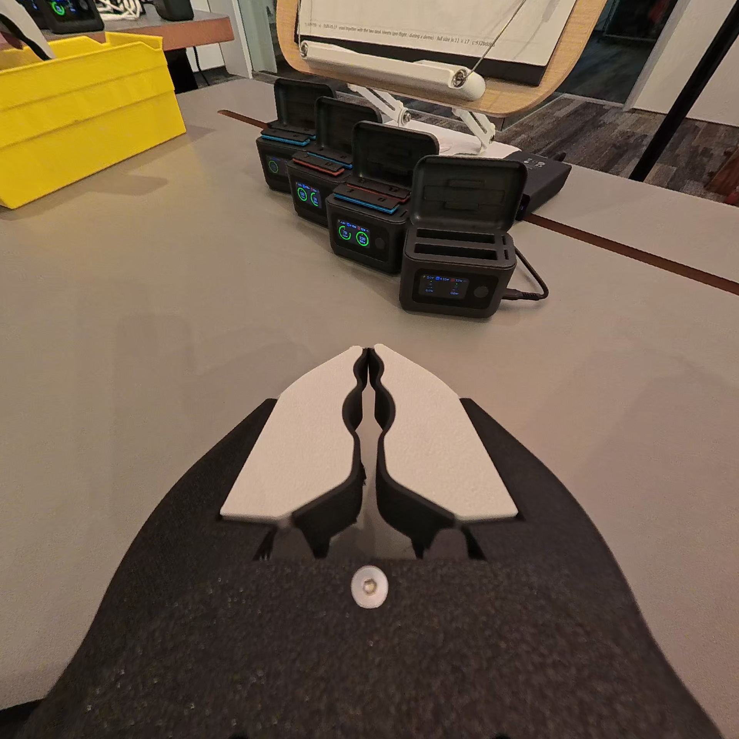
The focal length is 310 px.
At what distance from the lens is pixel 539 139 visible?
2.267 m

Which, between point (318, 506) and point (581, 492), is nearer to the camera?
point (318, 506)

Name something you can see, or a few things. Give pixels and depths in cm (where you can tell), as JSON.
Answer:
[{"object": "cable", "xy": [528, 295]}, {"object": "flat black box", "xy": [544, 180], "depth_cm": 32.6}, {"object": "white stand", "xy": [400, 76], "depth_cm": 28.5}, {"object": "grey table", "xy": [200, 320], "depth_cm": 24.4}, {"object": "bin", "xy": [80, 112], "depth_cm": 36.3}]

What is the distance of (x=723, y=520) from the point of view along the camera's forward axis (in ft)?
0.514

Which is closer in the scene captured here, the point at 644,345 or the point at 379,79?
the point at 644,345

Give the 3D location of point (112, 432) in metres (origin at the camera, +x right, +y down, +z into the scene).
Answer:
(-0.155, 0.038, 0.187)

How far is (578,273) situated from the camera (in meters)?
0.275

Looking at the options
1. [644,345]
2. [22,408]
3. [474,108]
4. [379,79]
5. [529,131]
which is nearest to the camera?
[22,408]

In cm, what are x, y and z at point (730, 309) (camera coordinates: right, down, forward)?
(28.8, -4.8, 24.8)

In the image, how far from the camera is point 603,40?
13.010ft

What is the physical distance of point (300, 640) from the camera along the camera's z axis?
44mm

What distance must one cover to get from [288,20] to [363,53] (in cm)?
12.5

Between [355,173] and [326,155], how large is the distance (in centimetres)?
4.4

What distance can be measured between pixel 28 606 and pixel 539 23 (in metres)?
0.470

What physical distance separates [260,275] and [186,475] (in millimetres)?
238

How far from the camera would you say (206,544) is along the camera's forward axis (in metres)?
0.059

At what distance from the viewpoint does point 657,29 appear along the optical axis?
343.7 centimetres

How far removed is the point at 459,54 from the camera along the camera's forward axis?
0.266 m
